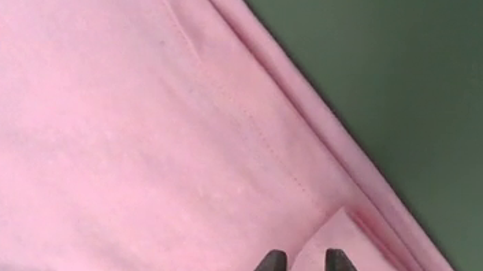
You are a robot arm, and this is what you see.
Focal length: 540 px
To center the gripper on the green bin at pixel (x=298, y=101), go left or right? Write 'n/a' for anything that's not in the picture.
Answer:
n/a
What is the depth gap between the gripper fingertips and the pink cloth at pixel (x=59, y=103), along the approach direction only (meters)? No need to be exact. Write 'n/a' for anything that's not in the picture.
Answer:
0.08
